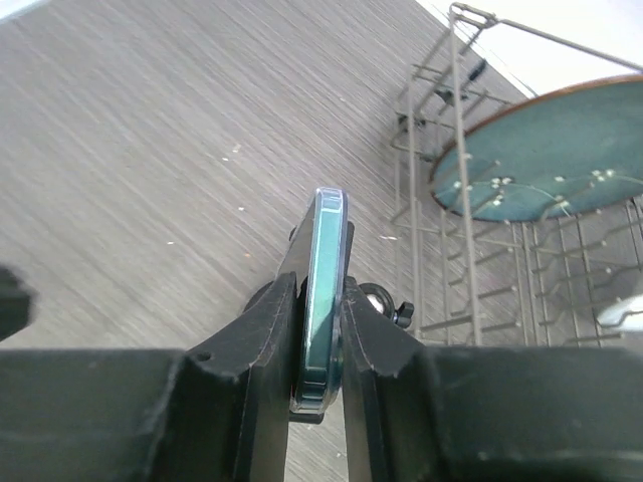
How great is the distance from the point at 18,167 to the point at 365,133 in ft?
1.119

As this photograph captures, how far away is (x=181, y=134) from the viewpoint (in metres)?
0.391

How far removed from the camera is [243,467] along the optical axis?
0.225 feet

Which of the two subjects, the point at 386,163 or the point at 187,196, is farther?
the point at 386,163

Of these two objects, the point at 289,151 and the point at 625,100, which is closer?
the point at 625,100

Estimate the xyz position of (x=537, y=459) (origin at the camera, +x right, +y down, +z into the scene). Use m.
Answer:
(0.016, 0.016, 0.028)

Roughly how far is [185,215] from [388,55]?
33.5 centimetres

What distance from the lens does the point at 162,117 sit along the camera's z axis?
39.1cm

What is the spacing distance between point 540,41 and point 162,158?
0.529m

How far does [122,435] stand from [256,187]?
37.2cm

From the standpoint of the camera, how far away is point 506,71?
1.906ft

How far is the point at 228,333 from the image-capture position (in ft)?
0.297

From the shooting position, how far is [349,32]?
500 mm

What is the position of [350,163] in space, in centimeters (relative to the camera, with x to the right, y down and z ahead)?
(3.0, -8.6, 43.8)

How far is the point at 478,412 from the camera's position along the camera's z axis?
3.3 cm

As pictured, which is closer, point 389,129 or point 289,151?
point 289,151

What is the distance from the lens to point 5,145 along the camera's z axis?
341 mm
